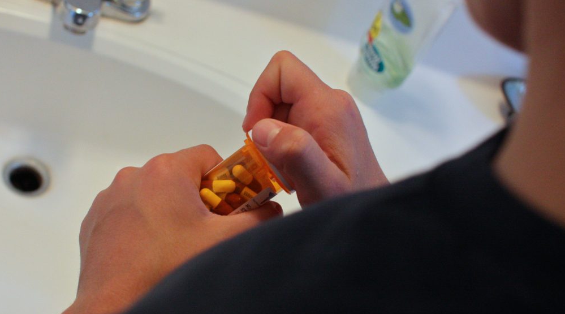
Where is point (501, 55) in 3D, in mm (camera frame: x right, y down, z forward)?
(267, -125, 721)

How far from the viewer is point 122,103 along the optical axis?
2.01 feet

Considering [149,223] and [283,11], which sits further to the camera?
[283,11]

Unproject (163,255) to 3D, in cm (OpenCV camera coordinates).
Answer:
(-7, 6, 34)

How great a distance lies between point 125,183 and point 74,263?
214 mm

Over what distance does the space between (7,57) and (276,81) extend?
0.31 metres

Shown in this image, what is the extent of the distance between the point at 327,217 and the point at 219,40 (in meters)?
0.44

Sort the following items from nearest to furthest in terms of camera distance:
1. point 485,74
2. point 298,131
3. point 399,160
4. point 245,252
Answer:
point 245,252 → point 298,131 → point 399,160 → point 485,74

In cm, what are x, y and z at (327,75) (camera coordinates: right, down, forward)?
(5, -9, 63)

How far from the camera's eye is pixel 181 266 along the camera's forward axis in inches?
8.8

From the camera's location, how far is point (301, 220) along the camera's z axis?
0.21 meters

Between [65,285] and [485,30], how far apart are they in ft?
1.50

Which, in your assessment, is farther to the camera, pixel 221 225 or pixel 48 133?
pixel 48 133

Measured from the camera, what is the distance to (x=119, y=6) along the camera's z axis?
0.57 metres

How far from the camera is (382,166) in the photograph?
562mm

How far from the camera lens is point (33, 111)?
62cm

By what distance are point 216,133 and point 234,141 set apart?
22 mm

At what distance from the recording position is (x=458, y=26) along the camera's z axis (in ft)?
2.23

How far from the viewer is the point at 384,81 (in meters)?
0.61

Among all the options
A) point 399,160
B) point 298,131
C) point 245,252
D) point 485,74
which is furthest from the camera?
point 485,74

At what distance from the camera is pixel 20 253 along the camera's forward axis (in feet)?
1.80

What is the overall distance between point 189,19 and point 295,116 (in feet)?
0.82

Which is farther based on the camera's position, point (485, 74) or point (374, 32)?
point (485, 74)
